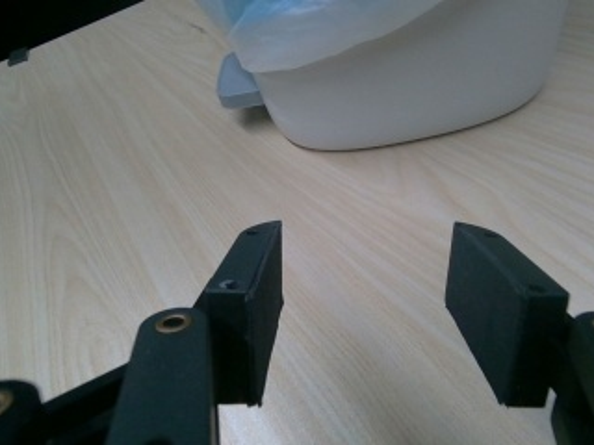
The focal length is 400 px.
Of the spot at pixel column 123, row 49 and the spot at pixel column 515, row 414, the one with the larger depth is the spot at pixel column 123, row 49.
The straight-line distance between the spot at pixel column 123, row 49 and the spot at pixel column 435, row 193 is 40.7 centimeters.
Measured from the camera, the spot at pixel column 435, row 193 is 20.4 centimeters away.
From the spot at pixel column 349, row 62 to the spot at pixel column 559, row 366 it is 16.5 centimeters.
